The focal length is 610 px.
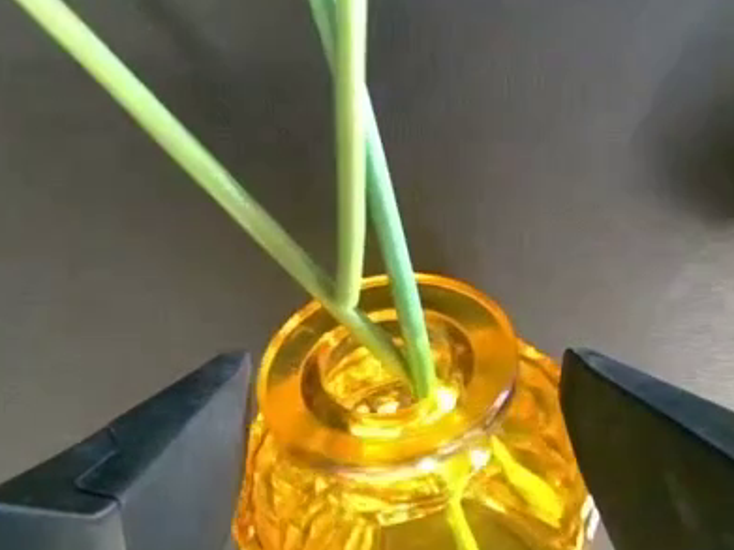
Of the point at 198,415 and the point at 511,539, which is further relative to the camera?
the point at 511,539

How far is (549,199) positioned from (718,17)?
48 mm

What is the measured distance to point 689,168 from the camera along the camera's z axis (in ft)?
0.445

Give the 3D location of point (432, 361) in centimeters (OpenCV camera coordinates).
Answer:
(1.2, 1.5, 10.9)

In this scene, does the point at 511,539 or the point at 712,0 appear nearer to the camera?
the point at 511,539

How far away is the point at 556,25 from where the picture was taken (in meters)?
0.117

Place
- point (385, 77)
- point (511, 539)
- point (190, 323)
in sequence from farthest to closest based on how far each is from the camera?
point (190, 323) > point (385, 77) > point (511, 539)

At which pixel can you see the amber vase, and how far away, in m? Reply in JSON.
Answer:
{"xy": [397, 440], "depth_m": 0.100}

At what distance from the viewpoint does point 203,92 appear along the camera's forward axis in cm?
11.5

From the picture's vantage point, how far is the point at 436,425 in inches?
4.00

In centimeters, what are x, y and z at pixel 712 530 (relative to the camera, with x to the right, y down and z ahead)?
(3.9, 2.9, 6.9)

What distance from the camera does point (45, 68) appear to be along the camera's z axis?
110mm

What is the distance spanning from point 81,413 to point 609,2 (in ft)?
0.484

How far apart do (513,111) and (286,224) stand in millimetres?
53

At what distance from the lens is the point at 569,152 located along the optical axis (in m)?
0.130

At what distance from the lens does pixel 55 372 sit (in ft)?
0.463

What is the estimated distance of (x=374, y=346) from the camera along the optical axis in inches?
4.20
